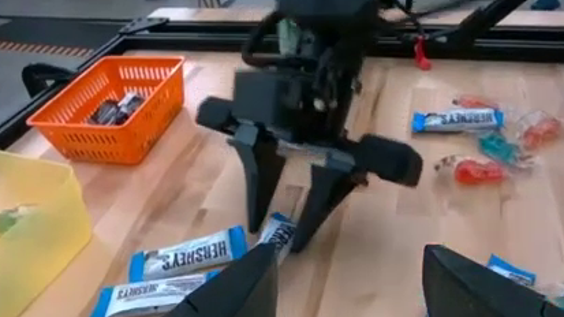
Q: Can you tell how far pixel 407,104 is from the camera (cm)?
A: 50.7 centimetres
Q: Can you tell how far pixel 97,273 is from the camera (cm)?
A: 36.0 centimetres
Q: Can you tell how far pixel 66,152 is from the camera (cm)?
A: 48.0 centimetres
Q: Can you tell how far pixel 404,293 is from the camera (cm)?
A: 30.8 centimetres
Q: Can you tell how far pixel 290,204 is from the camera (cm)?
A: 39.8 centimetres
